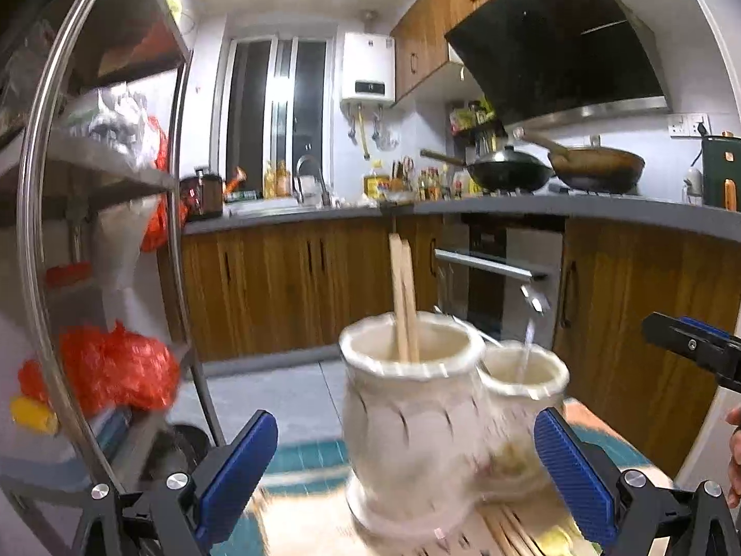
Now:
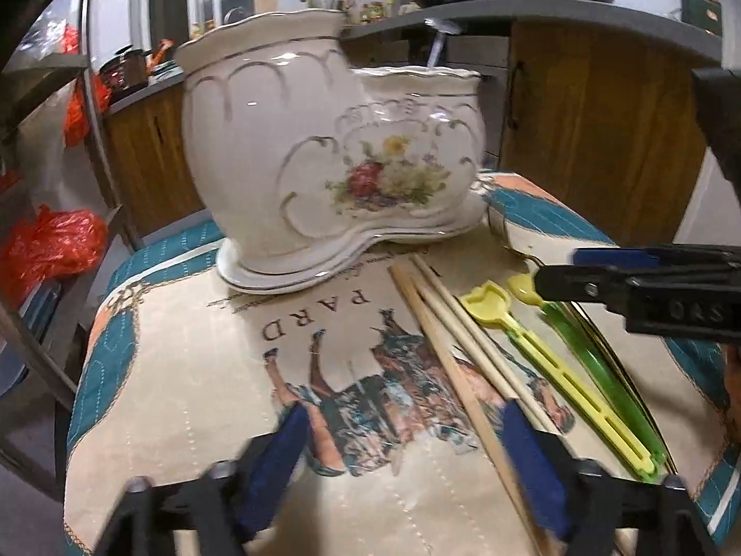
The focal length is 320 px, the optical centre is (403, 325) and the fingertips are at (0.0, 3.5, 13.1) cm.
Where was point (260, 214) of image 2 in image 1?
[412, 498]
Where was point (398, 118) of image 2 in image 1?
[513, 428]
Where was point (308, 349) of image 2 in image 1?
out of view
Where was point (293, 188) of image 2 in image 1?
[442, 487]
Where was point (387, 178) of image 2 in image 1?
[498, 466]
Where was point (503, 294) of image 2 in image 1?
[566, 537]
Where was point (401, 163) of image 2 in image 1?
[509, 458]
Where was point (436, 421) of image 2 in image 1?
out of view
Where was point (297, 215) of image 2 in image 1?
[438, 499]
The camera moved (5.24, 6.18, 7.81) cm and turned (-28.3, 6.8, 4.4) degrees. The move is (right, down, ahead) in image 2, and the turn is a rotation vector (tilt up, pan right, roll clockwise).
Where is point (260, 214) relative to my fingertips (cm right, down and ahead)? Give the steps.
Same point in image 1: (412, 498)
Lens distortion: too large to triangulate
Depth ≈ 12.9 cm
Right of the camera ≈ -6.5 cm
Down from the camera ≈ -5.0 cm
Offset = (right, down, depth) − fingertips = (-6.5, -5.0, 12.9) − (0.0, 3.5, 13.1) = (-6.5, -8.5, -0.2) cm
Between the fingers? no
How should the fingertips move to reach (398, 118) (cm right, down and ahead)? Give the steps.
Same point in image 1: (513, 428)
Lens distortion: too large to triangulate
Depth ≈ 13.3 cm
Right of the camera ≈ -0.2 cm
Down from the camera ≈ -10.2 cm
Offset = (right, down, depth) − fingertips = (-0.2, -10.2, 13.3) − (0.0, 3.5, 13.1) = (-0.2, -13.7, 0.2) cm
Between the fingers? no
